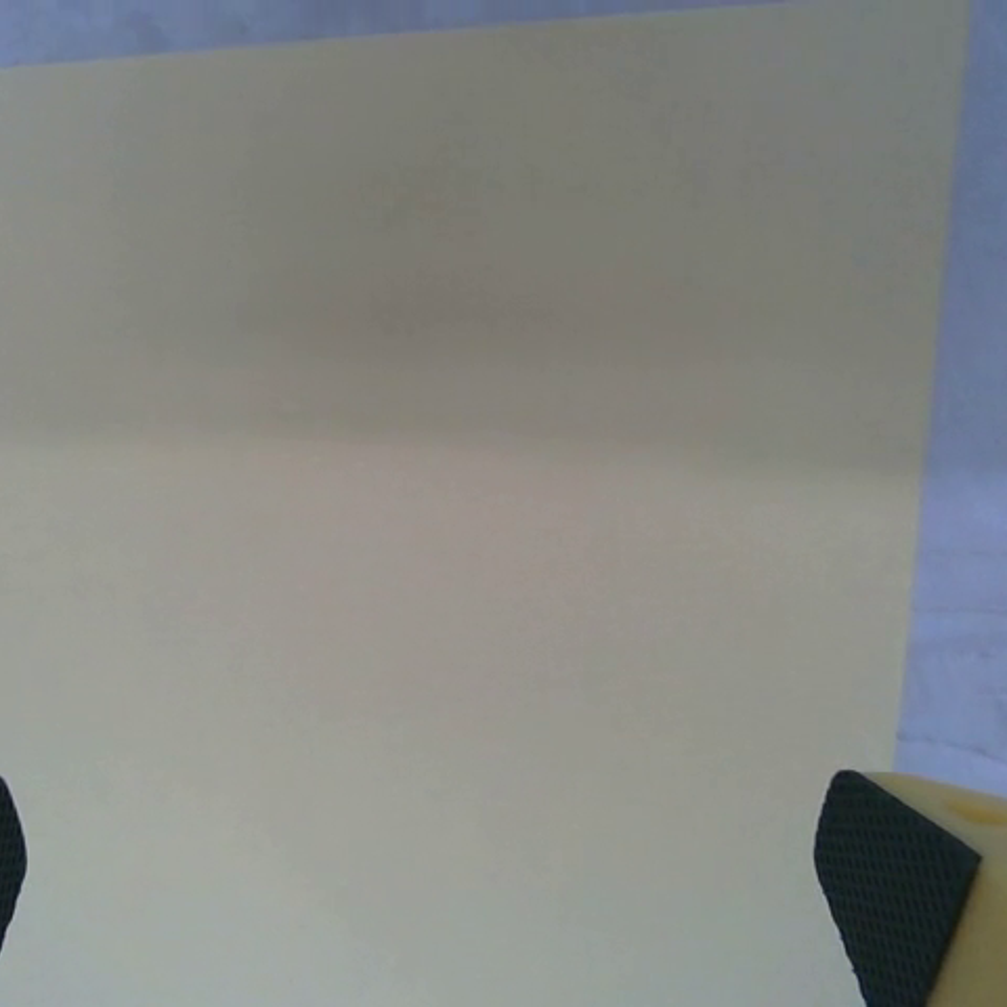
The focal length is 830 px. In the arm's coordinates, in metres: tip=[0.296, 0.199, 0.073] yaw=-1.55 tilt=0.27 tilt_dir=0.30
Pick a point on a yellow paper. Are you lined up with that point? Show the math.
Yellow paper: at (380, 445)
Spot straight below the gripper: (443, 630)
Error right in the picture ≈ -0.010 m
Error up in the picture ≈ 0.034 m
Picture right, in the arm's axes = (cos(yaw), sin(yaw)) = (cos(-1.55), sin(-1.55)) = (0.021, -1.000)
Picture up, in the arm's axes = (-sin(yaw), cos(yaw)) = (1.000, 0.021)
Move = error right · picture right + error up · picture up = -0.010 · (0.021, -1.000) + 0.034 · (1.000, 0.021) = (0.034, 0.011) m
Target = tip + move = (0.296, 0.199) + (0.034, 0.011) = (0.330, 0.210) m
Length of the move = √(0.034² + 0.011²) = 0.036 m
Lined up (within 0.02 m)? 0.036 ≥ 0.02, so no
